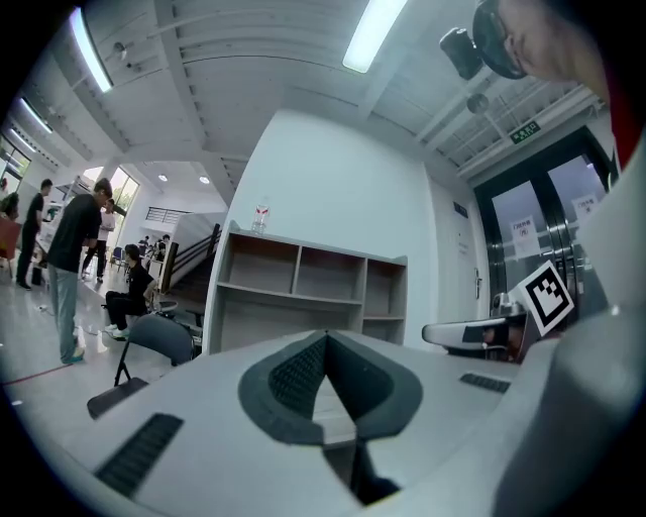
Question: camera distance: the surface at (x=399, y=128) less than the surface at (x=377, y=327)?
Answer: Nope.

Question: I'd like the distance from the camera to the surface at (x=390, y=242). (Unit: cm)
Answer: Maybe 91.2 centimetres.

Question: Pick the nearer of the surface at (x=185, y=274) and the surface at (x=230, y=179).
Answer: It looks like the surface at (x=230, y=179) is nearer.

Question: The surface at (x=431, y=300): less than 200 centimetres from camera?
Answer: Yep.

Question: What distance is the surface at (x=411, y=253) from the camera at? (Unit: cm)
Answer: Roughly 95.0 centimetres.

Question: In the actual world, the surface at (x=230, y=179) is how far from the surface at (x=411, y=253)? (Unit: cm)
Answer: Around 315.5 centimetres.

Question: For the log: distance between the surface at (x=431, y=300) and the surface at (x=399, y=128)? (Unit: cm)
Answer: My estimate is 175.6 centimetres.

